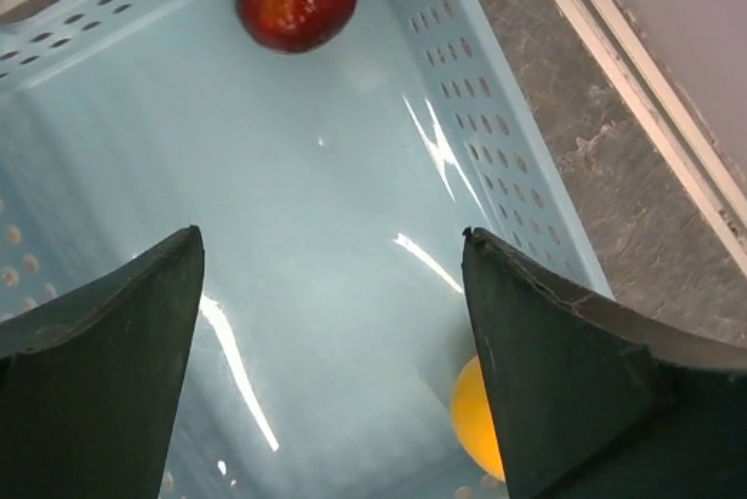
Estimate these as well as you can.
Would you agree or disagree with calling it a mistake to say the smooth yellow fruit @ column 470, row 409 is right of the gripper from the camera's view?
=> disagree
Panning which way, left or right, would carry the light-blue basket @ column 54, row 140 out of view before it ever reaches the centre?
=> right
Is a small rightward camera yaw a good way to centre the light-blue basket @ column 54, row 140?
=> no
